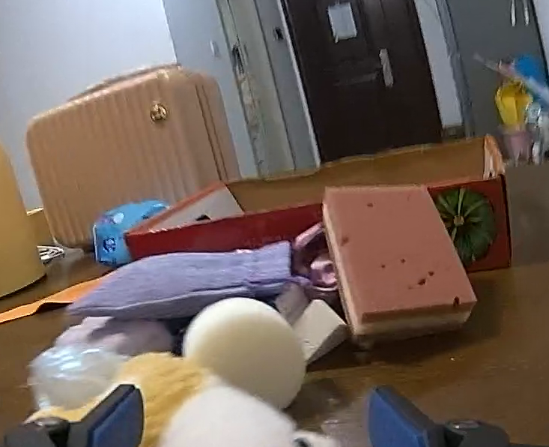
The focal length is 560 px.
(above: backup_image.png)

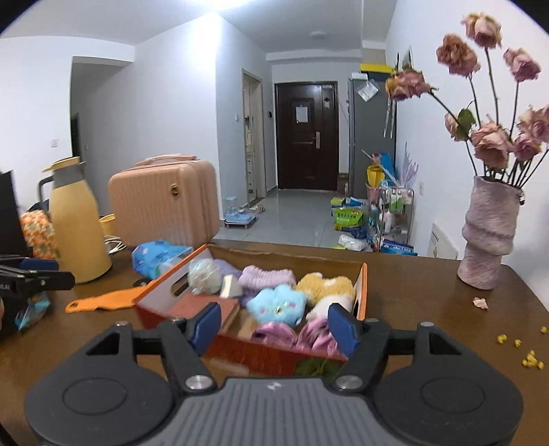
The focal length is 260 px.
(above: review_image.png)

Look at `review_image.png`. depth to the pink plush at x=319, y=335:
0.30 m
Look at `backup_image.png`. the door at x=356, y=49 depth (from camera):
4.71 m
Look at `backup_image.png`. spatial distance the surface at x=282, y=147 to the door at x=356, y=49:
1.23 m
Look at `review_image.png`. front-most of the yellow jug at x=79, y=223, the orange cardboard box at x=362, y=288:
the orange cardboard box
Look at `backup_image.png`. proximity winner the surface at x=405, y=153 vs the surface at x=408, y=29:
the surface at x=405, y=153
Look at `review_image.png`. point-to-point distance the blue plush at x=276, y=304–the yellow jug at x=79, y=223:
0.50 m
